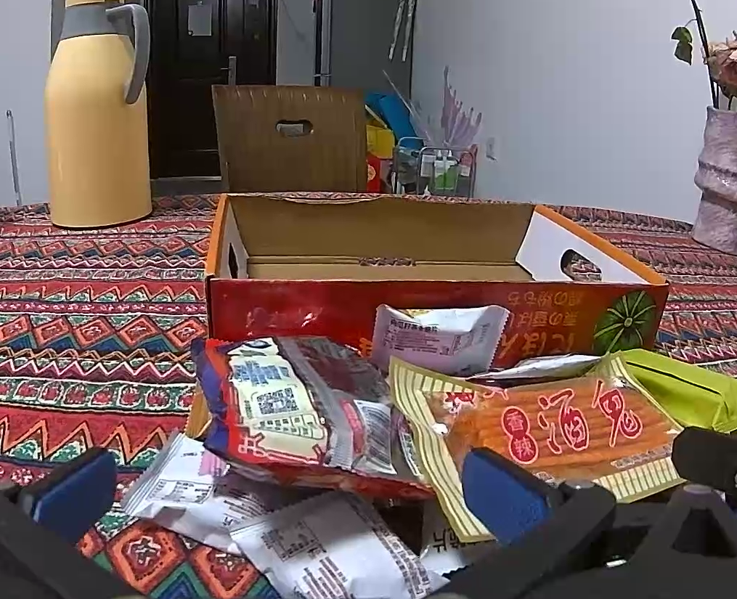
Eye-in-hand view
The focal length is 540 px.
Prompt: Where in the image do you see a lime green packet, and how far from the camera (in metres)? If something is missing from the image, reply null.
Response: (692, 390), 0.260 m

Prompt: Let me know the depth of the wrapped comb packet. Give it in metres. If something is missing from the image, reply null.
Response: null

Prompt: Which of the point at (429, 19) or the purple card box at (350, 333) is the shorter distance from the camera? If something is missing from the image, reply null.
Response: null

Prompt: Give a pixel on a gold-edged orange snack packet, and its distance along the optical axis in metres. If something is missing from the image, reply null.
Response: (554, 426), 0.225 m

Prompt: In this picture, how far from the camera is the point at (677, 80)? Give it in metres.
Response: 1.027

